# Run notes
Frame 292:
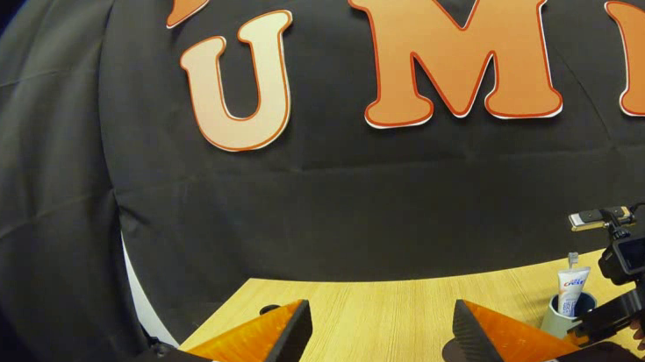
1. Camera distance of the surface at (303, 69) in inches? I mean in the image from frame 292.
20.0
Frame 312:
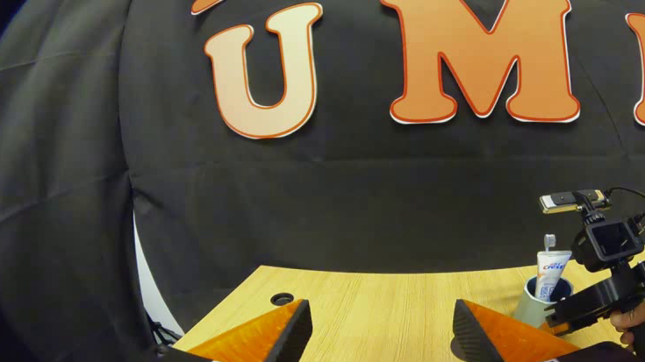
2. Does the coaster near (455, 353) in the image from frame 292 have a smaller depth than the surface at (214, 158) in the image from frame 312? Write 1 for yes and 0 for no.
1
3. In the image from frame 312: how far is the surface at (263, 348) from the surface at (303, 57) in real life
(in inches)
22.1
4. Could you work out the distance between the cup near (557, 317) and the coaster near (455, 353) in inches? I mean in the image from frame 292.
7.4
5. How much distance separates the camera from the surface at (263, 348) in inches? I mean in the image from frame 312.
3.7
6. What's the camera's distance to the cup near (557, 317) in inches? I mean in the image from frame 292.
10.5
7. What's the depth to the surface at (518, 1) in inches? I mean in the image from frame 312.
12.9
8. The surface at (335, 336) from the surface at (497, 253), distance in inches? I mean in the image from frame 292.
16.0
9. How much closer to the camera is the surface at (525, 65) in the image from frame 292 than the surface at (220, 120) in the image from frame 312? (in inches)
10.5
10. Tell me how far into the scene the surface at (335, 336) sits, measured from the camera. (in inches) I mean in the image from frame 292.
18.6
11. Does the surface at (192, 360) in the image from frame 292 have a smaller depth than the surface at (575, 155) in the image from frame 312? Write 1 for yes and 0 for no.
1
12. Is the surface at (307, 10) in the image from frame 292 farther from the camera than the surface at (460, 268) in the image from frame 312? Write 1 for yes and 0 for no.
0
